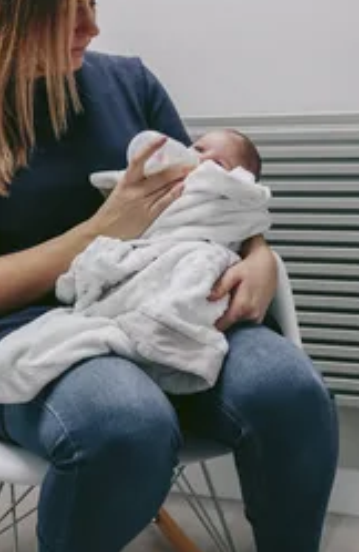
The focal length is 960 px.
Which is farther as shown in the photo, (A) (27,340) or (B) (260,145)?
(B) (260,145)

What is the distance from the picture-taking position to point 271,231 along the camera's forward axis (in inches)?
69.8

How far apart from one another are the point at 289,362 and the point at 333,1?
79 centimetres

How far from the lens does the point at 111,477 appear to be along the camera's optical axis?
106 cm

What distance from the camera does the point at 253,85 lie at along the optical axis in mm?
1781

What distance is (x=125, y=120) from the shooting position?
55.5 inches

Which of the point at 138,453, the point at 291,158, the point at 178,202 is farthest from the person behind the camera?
the point at 291,158

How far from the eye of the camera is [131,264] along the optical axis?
118cm

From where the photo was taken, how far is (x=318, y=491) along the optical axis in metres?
1.18

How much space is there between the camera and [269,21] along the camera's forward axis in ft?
5.73

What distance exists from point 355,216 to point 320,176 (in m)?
0.09

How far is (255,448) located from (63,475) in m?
0.24

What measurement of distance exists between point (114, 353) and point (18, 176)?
11.8 inches

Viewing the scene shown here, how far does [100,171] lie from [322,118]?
517mm

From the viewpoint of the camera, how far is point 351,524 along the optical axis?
5.69 feet

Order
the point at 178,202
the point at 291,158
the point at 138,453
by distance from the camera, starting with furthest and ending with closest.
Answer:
the point at 291,158 > the point at 178,202 > the point at 138,453

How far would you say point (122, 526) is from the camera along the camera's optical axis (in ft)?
3.59

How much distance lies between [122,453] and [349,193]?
805 millimetres

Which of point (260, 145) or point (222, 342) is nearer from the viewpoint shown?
point (222, 342)

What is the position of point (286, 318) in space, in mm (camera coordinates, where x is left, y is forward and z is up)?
(-151, 1357, -59)

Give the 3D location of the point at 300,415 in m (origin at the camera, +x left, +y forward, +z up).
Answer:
(-0.14, 1.14, -0.16)

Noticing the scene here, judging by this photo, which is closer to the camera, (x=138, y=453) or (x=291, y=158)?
(x=138, y=453)

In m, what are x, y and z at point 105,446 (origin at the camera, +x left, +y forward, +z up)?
(0.08, 1.04, -0.18)
